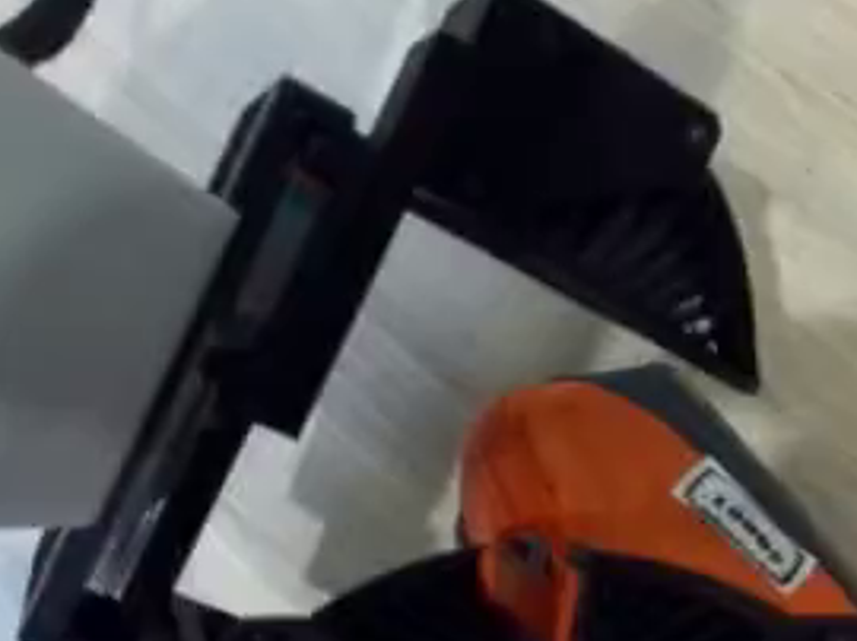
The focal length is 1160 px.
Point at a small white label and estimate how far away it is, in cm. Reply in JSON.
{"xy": [712, 496], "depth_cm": 26.3}
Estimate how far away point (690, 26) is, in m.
0.324
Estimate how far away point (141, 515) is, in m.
0.186
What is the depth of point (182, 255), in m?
0.168
